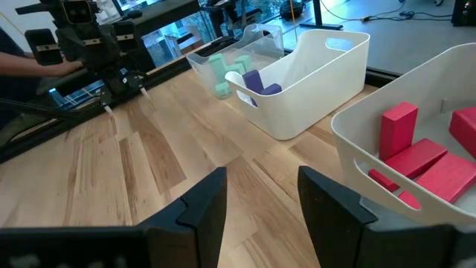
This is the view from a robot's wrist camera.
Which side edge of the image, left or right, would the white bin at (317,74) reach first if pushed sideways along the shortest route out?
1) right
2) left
1

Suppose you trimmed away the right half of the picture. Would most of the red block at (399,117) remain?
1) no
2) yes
1

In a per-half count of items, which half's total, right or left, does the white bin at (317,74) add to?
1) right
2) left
1

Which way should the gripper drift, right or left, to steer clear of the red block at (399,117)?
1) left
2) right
1

